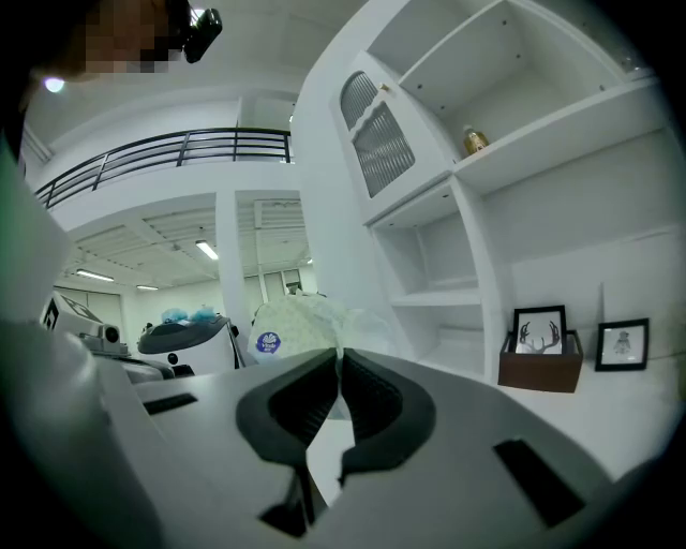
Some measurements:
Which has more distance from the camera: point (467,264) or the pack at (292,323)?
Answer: point (467,264)
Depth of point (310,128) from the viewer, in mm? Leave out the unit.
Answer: 1368
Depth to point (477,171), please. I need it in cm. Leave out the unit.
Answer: 23.8
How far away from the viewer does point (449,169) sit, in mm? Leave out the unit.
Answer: 249
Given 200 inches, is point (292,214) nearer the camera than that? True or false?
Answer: true
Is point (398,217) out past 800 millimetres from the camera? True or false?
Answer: false
